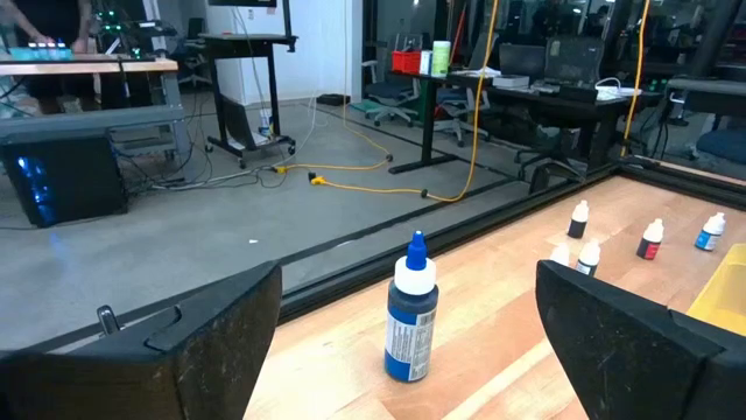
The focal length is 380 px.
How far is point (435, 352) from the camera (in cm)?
30.8
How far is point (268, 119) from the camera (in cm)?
320.6
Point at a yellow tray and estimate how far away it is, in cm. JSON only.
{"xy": [724, 301], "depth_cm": 30.6}
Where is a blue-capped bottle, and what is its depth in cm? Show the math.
Position in the image: (413, 289)
Opposite edges: (389, 305), (435, 308)
Apparent size = √((435 - 389)² + (308 - 305)²) = 46 px
Real size ≈ 3.1 cm
Depth = focal length × real size / apparent size = 380 × 3.1 / 46 = 25.6 cm
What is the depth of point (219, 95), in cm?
283.2
